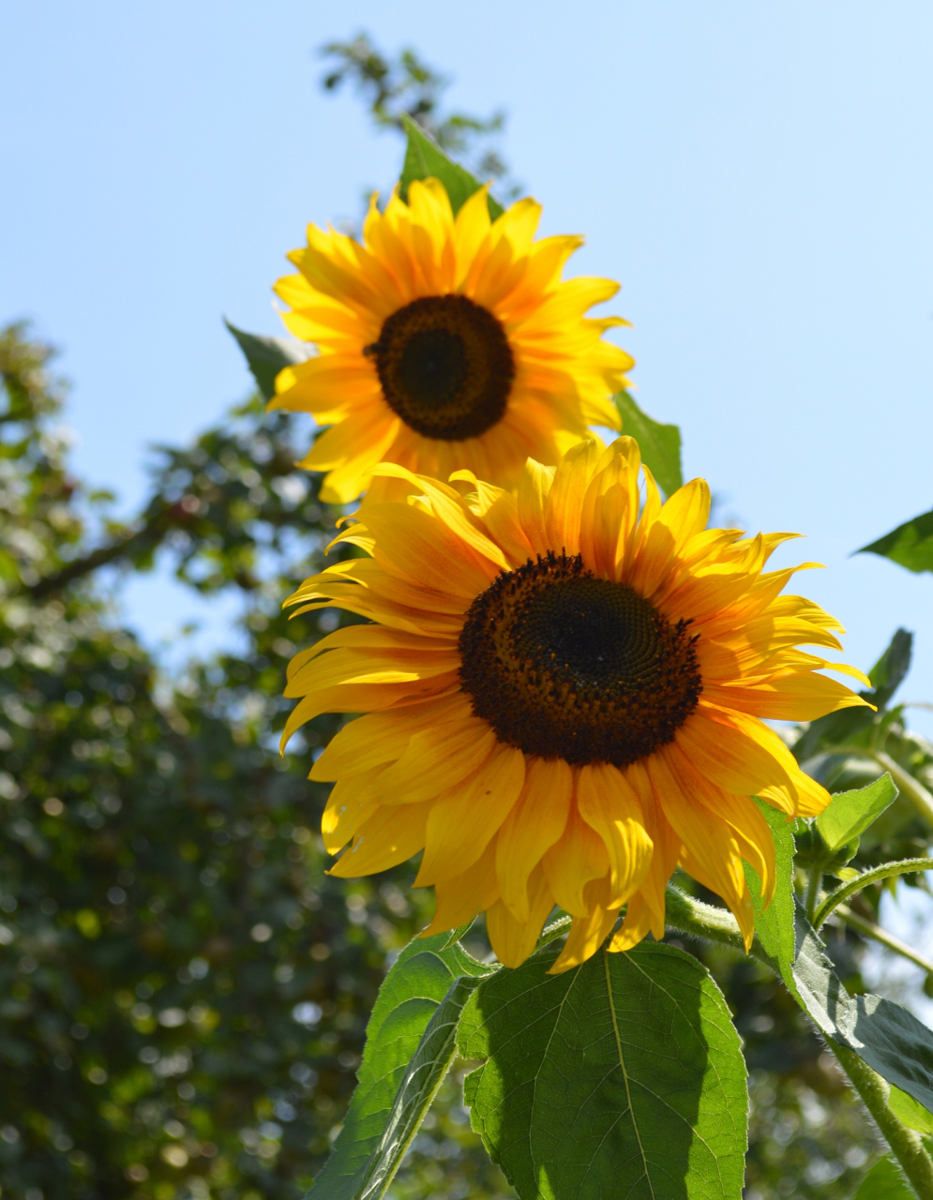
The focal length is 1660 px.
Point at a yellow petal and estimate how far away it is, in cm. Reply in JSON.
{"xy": [532, 828], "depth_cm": 51.6}
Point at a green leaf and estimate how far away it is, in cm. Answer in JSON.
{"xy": [783, 895], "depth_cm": 48.3}
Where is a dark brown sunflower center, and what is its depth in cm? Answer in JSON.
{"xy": [576, 664], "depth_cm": 55.3}
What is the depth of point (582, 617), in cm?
56.1
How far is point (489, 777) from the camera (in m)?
0.535
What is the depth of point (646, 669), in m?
0.545
